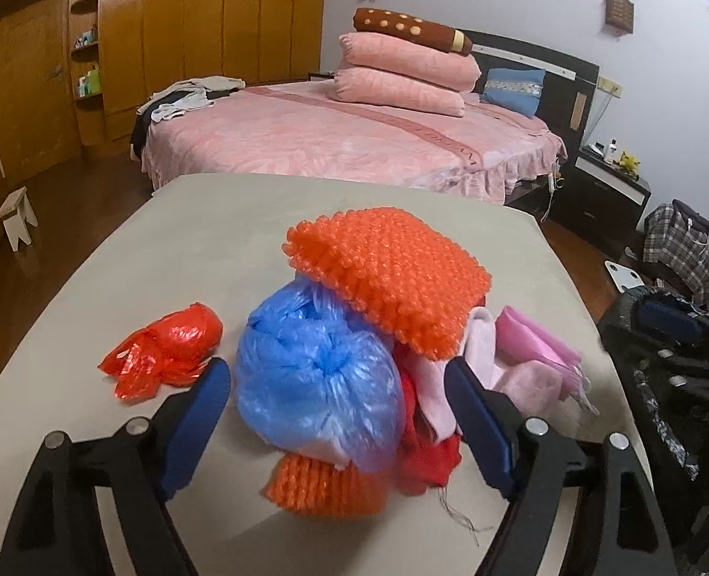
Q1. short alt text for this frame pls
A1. Robot grippers over a bedroom table

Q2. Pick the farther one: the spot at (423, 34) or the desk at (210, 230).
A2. The spot at (423, 34).

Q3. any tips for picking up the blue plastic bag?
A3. Grip it gently around its bulk and lift slowly, since the thin plastic could tear or slip.

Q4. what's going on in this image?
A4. Two dark gripper jaws reach over a pale tabletop holding a pile of plastic-wrapped bundles and soft cloth items, with a pink-covered bed and wooden cabinets behind.

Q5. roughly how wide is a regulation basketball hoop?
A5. A regulation basketball hoop is about 46 cm (18 inches) across on the inside.

